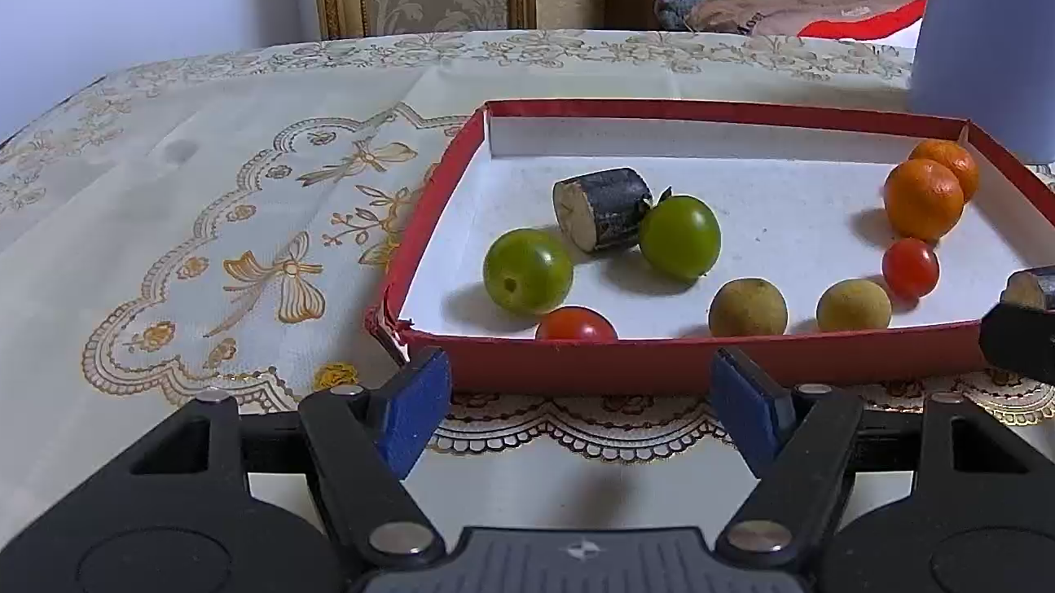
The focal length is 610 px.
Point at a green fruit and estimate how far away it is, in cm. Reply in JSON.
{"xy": [679, 238], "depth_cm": 24.9}
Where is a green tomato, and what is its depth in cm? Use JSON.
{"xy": [526, 263], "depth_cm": 22.9}
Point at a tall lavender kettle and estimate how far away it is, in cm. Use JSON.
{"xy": [1005, 43], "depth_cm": 36.2}
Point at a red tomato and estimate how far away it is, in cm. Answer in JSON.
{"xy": [911, 267], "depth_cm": 23.6}
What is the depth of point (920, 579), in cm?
4.8
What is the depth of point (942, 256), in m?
0.273
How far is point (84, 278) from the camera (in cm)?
25.0
